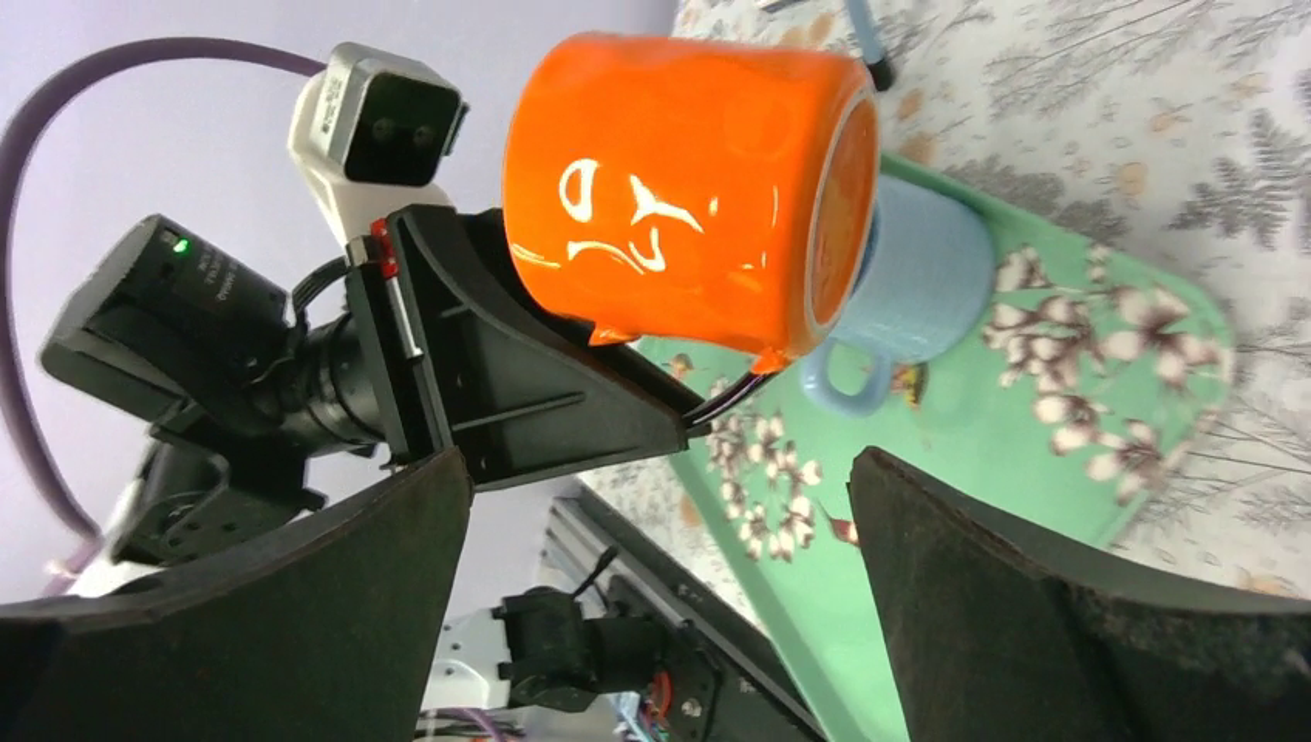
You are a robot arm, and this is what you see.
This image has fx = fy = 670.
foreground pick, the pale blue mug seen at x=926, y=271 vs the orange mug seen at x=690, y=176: orange mug
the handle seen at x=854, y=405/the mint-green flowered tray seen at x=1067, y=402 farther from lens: handle
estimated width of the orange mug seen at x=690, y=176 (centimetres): 10.6
